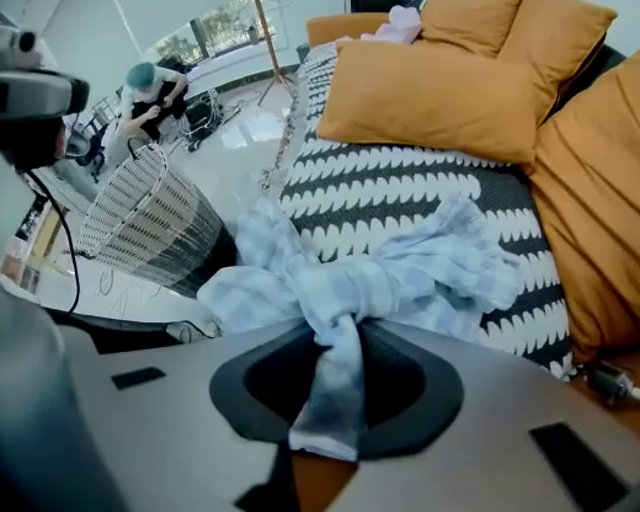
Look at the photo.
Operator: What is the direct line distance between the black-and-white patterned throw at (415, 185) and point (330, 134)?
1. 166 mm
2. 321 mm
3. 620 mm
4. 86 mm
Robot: 1. 166 mm
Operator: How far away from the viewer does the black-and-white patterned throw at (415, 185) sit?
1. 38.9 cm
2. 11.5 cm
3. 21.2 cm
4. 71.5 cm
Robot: 3. 21.2 cm
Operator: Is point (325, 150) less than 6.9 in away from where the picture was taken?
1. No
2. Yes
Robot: 1. No
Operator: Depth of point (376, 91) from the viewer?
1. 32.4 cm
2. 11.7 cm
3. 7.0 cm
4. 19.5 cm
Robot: 4. 19.5 cm
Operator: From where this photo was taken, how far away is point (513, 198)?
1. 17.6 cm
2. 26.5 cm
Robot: 1. 17.6 cm
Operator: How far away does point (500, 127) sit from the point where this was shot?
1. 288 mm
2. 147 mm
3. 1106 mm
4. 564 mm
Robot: 2. 147 mm
